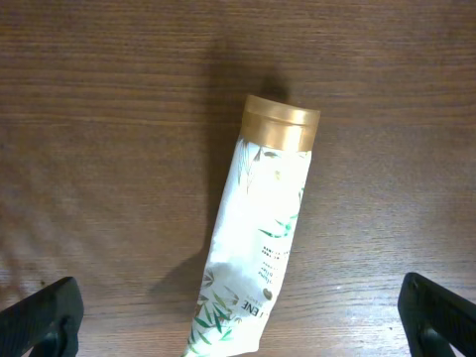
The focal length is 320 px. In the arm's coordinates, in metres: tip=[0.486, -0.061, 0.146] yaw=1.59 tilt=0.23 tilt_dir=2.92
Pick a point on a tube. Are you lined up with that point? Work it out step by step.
Tube: at (260, 203)
Where the gripper would land: (231, 187)
Gap right in the image ≈ 0.018 m
Gap up in the image ≈ -0.007 m
Image right, in the arm's axes = (cos(yaw), sin(yaw)) = (cos(1.59), sin(1.59)) = (-0.019, 1.000)
Image up, in the arm's axes = (-sin(yaw), cos(yaw)) = (-1.000, -0.019)
Move = gap right × image right + gap up × image up = 0.018 × (-0.019, 1.000) + (-0.007) × (-1.000, -0.019) = (0.007, 0.018) m
New position = tip + move = (0.486, -0.061) + (0.007, 0.018) = (0.493, -0.043) m
Distance to move = √(0.007² + 0.018²) = 0.019 m
Lined up (within 0.02 m)? 0.019 < 0.02, so yes
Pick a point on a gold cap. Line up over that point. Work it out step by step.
Gold cap: at (280, 124)
Where the gripper would land: (231, 187)
Gap right in the image ≈ 0.027 m
Gap up in the image ≈ 0.042 m
Image right, in the arm's axes = (cos(yaw), sin(yaw)) = (cos(1.59), sin(1.59)) = (-0.019, 1.000)
Image up, in the arm's axes = (-sin(yaw), cos(yaw)) = (-1.000, -0.019)
Move = gap right × image right + gap up × image up = 0.027 × (-0.019, 1.000) + 0.042 × (-1.000, -0.019) = (-0.043, 0.026) m
New position = tip + move = (0.486, -0.061) + (-0.043, 0.026) = (0.443, -0.035) m
Distance to move = √((-0.043)² + 0.026²) = 0.050 m
Lined up to begin with (within 0.02 m)? 0.050 ≥ 0.02, so no
